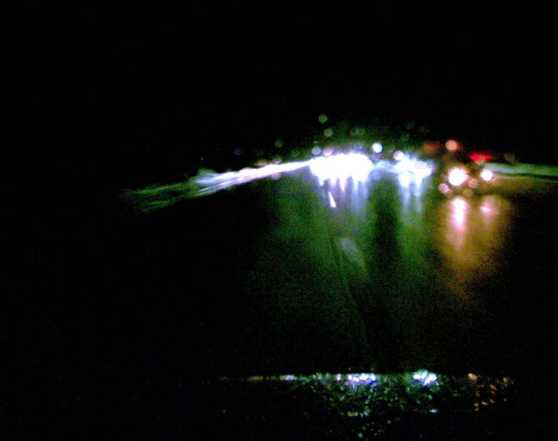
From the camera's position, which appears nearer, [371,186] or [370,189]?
[370,189]

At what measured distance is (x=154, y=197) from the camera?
10810mm

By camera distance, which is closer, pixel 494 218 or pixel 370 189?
pixel 494 218

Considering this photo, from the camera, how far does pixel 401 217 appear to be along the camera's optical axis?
11.3 metres

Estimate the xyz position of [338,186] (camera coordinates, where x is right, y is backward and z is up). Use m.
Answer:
(3.50, -24.05, 1.95)

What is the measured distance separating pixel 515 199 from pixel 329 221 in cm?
813

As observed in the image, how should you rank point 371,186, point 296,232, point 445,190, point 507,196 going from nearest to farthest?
point 296,232, point 507,196, point 445,190, point 371,186

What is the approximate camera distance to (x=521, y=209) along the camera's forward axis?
12.0m

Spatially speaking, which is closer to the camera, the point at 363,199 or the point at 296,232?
the point at 296,232

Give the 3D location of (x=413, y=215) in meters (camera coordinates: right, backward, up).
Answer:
(3.85, -11.66, 0.13)

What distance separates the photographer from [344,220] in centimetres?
1121

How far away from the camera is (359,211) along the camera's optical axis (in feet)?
42.1

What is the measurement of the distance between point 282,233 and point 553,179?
769 inches

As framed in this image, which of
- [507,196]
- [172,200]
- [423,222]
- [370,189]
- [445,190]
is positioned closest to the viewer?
[423,222]

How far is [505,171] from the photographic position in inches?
1100

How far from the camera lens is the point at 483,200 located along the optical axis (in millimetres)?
14759

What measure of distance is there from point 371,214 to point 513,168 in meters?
19.9

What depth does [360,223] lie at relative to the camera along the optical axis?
34.4ft

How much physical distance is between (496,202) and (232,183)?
488 inches

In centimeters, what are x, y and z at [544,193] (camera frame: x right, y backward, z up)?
(1092, -1635, 106)

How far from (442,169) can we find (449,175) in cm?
80

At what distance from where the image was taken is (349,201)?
51.9 ft

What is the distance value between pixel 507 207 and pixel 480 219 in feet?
9.33
